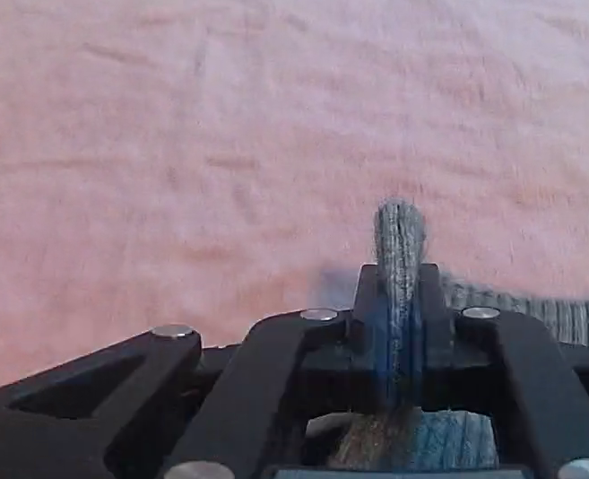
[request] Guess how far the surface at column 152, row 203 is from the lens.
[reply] 21.2 centimeters
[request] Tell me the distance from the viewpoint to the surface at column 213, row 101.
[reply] 24.2 centimeters
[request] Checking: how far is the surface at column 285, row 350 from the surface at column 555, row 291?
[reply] 11.5 centimeters
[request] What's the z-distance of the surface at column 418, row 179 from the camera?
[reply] 21.4 centimeters
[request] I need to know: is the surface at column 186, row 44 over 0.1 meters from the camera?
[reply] yep
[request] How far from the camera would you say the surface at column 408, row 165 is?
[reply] 21.8 centimeters
